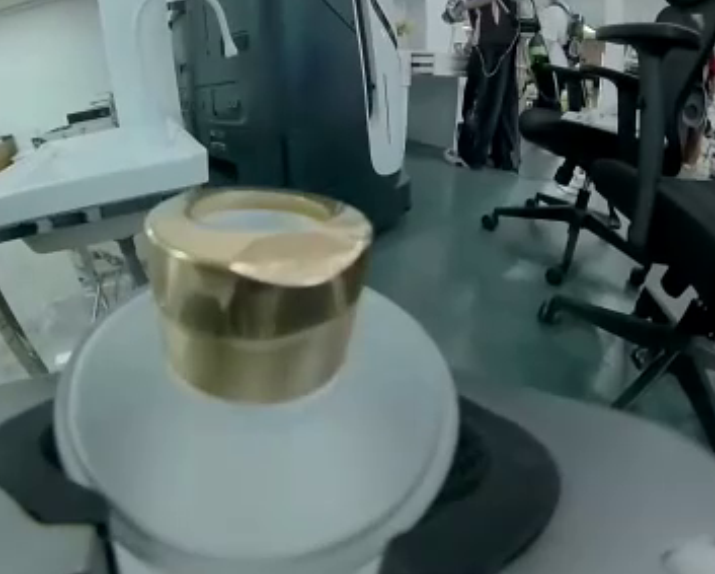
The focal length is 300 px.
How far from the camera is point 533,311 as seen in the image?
93.9 centimetres

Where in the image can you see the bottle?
(252, 360)

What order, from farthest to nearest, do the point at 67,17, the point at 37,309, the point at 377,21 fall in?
the point at 67,17 > the point at 37,309 > the point at 377,21

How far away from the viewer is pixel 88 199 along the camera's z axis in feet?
1.030

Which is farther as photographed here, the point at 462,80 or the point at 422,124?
the point at 422,124

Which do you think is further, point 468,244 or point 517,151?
point 517,151

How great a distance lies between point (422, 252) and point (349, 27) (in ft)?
2.580

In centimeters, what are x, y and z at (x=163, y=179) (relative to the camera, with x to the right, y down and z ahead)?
(-28.2, -15.0, 36.6)

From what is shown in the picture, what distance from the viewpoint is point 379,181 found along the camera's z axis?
1.030m

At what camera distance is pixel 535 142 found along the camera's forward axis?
0.976 m

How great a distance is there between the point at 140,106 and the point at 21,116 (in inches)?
146.64

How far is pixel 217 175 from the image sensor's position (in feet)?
2.909

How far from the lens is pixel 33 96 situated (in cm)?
182.0

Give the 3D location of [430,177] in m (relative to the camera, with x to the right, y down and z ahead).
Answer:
(0.459, -0.631, 1.805)

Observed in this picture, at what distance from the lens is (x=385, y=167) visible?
1.024m

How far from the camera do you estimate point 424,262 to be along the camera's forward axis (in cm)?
110.1

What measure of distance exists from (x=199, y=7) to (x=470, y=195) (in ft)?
4.947

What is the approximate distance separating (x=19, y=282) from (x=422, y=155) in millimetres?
2695
